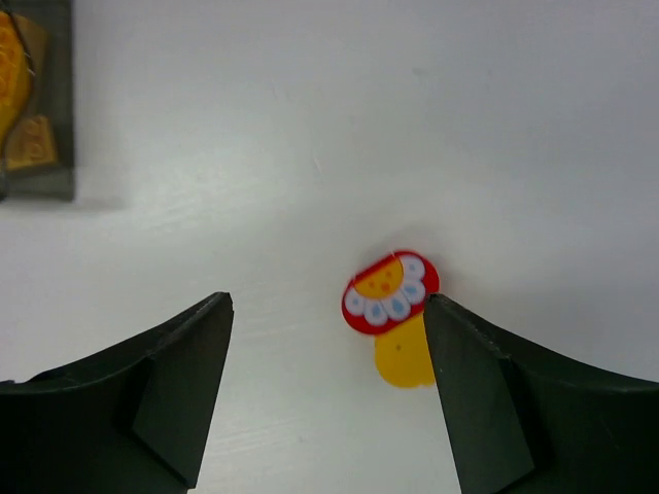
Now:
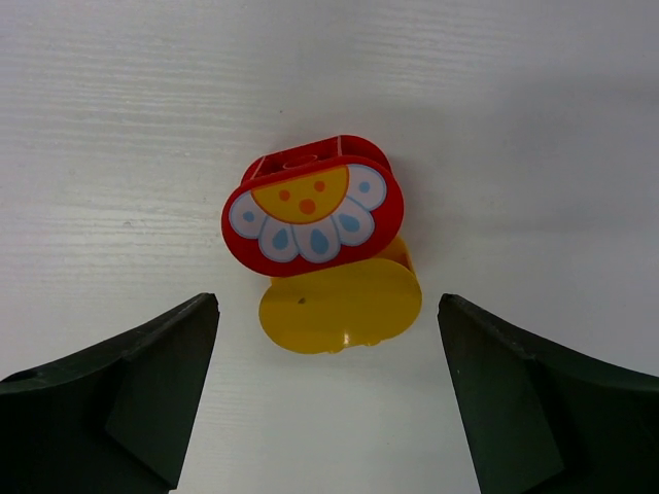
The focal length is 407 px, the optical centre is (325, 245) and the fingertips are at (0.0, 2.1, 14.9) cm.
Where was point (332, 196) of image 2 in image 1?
[396, 277]
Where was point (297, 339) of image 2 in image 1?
[402, 377]
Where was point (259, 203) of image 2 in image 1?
[359, 292]
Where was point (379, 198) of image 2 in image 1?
[422, 271]
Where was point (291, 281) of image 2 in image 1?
[388, 336]
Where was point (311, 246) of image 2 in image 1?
[394, 310]
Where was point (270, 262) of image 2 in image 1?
[373, 327]
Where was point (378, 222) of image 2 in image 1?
[426, 285]
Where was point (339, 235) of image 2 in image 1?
[407, 299]
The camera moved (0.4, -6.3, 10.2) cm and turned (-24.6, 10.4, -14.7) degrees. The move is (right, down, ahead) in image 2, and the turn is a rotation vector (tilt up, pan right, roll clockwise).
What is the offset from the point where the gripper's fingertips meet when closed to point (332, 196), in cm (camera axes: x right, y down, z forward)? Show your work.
Same point in image 1: (396, 277)
Lens distortion: small
With the camera's turn undone = (396, 277) rotated by (24.6, -10.4, 14.7) degrees = (335, 107)
Shift in y = 107 − 196 = -89 px
Pixels from centre = 107 − 245 = -138 px
Depth = (focal length × move down − pixels from centre × move ahead) / shift = (407 × (-6.3) − (-138) × 10.2) / (-89) = (-2564.1 − (-1407.6)) / (-89) = -1156.5 / (-89) = 13.0 cm
Right of the camera = (x − centre x) × depth / focal length = (332 − 325) × 13.0 / 407 = 0.2 cm
Down from the camera = (y − centre y) × depth / focal length = (196 − 245) × 13.0 / 407 = -1.6 cm
Offset = (right, down, depth) − fingertips = (0.2, -1.6, 13.0) − (0.0, 2.1, 14.9) = (0.2, -3.7, -1.9) cm
Between the fingers? no
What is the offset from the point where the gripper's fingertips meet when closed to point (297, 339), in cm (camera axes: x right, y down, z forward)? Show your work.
Same point in image 1: (402, 377)
Lens distortion: small
With the camera's turn undone = (402, 377) rotated by (24.6, -10.4, 14.7) degrees = (313, 203)
Shift in y = 203 − 339 = -136 px
Pixels from centre = 203 − 245 = -42 px
Depth = (focal length × move down − pixels from centre × move ahead) / shift = (407 × (-6.3) − (-42) × 10.2) / (-136) = (-2564.1 − (-428.4)) / (-136) = -2135.7 / (-136) = 15.7 cm
Right of the camera = (x − centre x) × depth / focal length = (297 − 325) × 15.7 / 407 = -1.1 cm
Down from the camera = (y − centre y) × depth / focal length = (339 − 245) × 15.7 / 407 = 3.6 cm
Offset = (right, down, depth) − fingertips = (-1.1, 3.6, 15.7) − (0.0, 2.1, 14.9) = (-1.1, 1.5, 0.8) cm
Between the fingers? maybe
